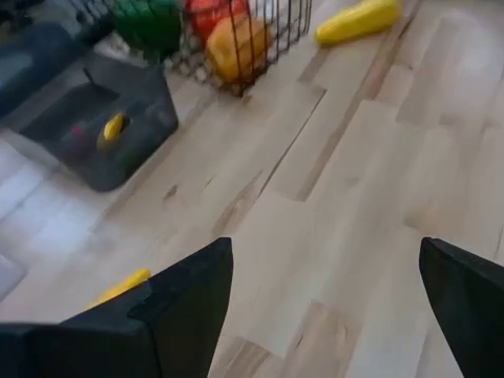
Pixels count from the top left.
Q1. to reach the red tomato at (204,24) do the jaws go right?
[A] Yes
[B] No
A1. B

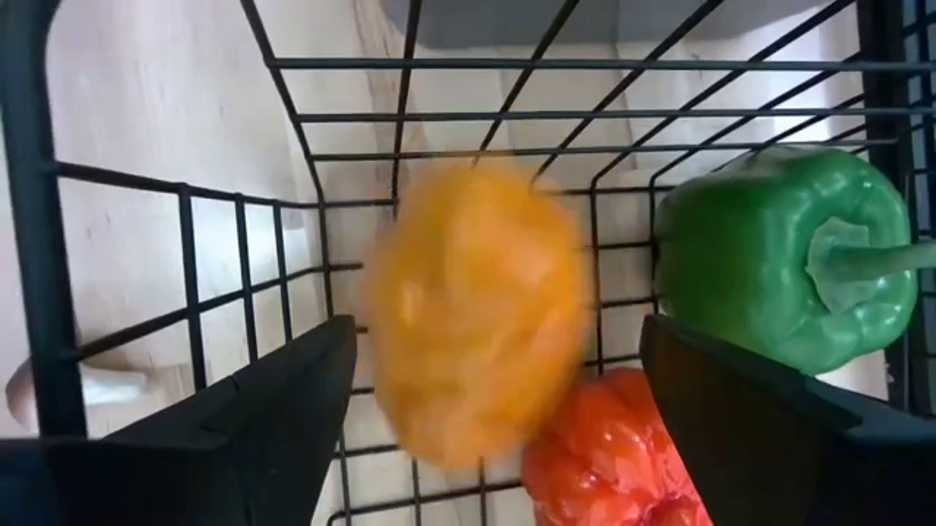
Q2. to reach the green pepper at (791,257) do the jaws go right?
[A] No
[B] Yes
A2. B

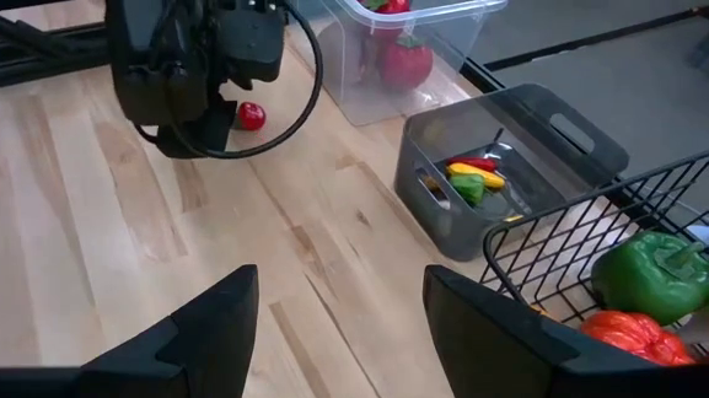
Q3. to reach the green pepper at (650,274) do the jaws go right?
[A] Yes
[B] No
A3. A

